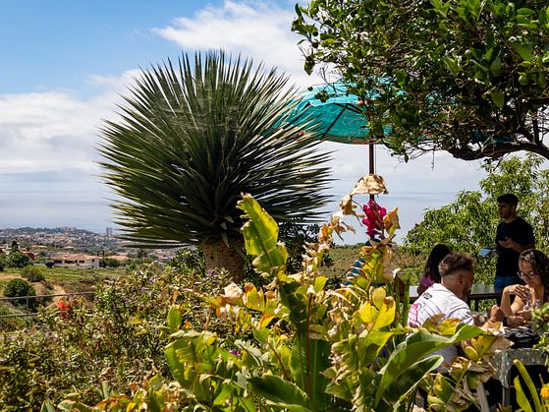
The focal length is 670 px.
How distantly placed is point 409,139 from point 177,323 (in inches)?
123

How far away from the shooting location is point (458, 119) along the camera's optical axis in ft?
15.0

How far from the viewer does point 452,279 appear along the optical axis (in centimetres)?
376

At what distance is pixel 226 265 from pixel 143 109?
297cm

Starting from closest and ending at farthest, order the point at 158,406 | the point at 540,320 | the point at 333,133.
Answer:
1. the point at 540,320
2. the point at 158,406
3. the point at 333,133

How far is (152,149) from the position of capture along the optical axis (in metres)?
9.66

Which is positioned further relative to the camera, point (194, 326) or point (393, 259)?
point (194, 326)

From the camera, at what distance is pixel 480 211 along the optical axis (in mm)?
8391

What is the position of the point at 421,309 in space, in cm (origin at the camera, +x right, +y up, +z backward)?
(78, -55, -353)

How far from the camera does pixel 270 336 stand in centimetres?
225

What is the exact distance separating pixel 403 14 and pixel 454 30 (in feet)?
2.53

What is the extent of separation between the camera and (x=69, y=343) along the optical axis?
334 centimetres

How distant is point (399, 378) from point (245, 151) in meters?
8.24

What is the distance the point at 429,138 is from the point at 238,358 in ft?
11.1

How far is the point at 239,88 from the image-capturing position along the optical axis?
1045 cm

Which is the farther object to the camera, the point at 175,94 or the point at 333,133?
the point at 175,94

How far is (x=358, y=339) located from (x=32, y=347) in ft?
6.63

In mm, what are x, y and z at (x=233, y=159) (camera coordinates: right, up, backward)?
(-579, 651, -9540)

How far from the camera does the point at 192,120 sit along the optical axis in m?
9.80

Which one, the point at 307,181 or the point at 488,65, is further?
the point at 307,181

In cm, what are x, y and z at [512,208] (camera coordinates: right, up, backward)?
(202, -3, -563)

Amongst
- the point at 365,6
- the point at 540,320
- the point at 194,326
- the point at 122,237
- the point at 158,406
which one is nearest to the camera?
the point at 540,320

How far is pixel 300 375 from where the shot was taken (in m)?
1.83
